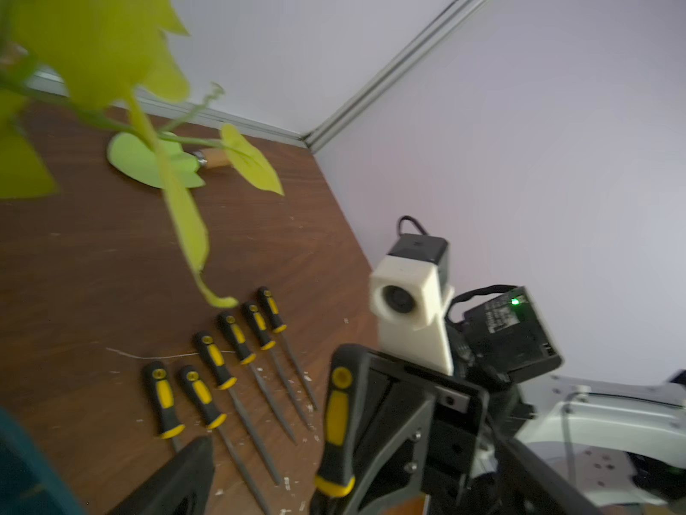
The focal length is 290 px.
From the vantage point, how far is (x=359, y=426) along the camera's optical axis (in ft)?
0.501

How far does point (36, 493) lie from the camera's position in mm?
147

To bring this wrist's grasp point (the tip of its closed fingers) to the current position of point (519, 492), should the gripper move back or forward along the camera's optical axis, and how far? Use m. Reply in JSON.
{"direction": "back", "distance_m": 0.018}

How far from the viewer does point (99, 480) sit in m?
0.202

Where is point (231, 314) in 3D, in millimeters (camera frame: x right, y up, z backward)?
(-128, -62, -331)

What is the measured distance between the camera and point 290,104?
0.626m

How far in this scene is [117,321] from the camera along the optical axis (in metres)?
0.257

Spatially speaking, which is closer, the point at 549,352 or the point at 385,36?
the point at 549,352

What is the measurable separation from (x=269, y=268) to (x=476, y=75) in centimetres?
57.5

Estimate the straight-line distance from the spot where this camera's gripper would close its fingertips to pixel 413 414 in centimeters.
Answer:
7.5

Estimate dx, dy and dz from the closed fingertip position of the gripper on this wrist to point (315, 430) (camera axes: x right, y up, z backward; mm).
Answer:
(-39, -158, -279)

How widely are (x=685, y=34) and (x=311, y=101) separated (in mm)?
662

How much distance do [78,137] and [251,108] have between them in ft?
1.034

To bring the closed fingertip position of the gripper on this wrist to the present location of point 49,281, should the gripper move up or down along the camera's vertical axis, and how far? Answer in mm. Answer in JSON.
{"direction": "up", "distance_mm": 39}

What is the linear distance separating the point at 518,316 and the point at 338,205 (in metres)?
0.572

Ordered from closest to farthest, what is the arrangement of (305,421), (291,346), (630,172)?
1. (305,421)
2. (291,346)
3. (630,172)

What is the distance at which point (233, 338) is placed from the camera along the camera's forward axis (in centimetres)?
32.3

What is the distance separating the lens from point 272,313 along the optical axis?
0.383m

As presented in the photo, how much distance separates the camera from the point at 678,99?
50.6cm

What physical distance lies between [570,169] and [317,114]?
1.821 ft

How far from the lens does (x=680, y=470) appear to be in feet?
0.818

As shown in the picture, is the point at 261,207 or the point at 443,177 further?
the point at 443,177

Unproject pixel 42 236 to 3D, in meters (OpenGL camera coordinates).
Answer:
(-0.247, 0.016, -0.245)

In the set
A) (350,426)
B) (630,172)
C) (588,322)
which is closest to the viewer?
(350,426)

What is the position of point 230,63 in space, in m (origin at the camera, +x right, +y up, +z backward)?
(-0.168, 0.269, -0.456)

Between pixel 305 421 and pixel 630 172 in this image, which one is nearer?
pixel 305 421

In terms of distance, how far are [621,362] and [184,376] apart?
794 mm
